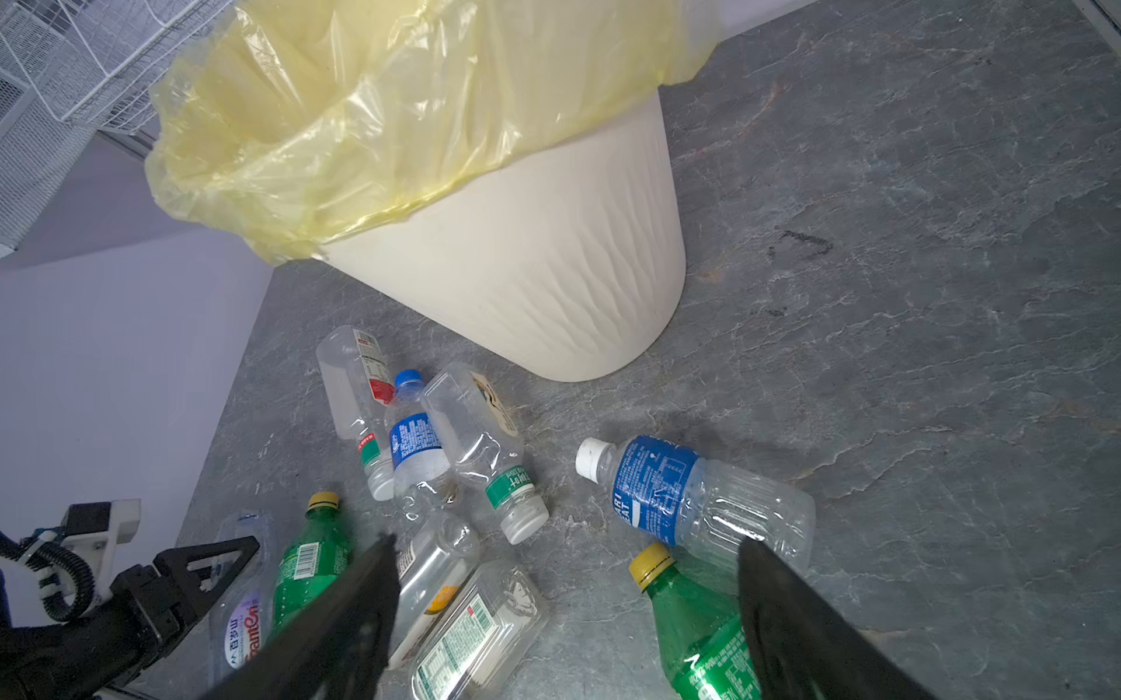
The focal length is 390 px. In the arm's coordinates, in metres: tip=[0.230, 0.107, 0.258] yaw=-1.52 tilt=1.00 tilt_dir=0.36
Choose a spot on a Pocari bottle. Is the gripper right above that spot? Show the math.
Pocari bottle: pixel (702, 504)
Where the gripper would land: (695, 551)
Gap right in the picture ≈ 0.010 m
Gap up in the picture ≈ 0.026 m
Picture right, in the arm's axes = (cos(yaw), sin(yaw)) = (cos(-1.52), sin(-1.52)) = (0.051, -0.999)
Picture up, in the arm's axes = (-sin(yaw), cos(yaw)) = (0.999, 0.051)
Move = gap right * picture right + gap up * picture up = 0.010 * (0.051, -0.999) + 0.026 * (0.999, 0.051) = (0.026, -0.009) m
Target = tip + move = (0.230, 0.107) + (0.026, -0.009) = (0.256, 0.098) m
Length of the move = sqrt(0.026^2 + (-0.009)^2) = 0.028 m
Lined up (within 0.02 m)? 0.028 >= 0.02, so no
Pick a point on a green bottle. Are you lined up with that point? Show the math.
Green bottle: pixel (702, 645)
Where the gripper would land: (695, 551)
Gap right in the picture ≈ -0.001 m
Gap up in the picture ≈ -0.046 m
Picture right, in the arm's axes = (cos(yaw), sin(yaw)) = (cos(-1.52), sin(-1.52)) = (0.051, -0.999)
Picture up, in the arm's axes = (-sin(yaw), cos(yaw)) = (0.999, 0.051)
Move = gap right * picture right + gap up * picture up = -0.001 * (0.051, -0.999) + (-0.046) * (0.999, 0.051) = (-0.046, -0.001) m
Target = tip + move = (0.230, 0.107) + (-0.046, -0.001) = (0.184, 0.106) m
Length of the move = sqrt((-0.046)^2 + (-0.001)^2) = 0.046 m
Lined up (within 0.02 m)? 0.046 >= 0.02, so no
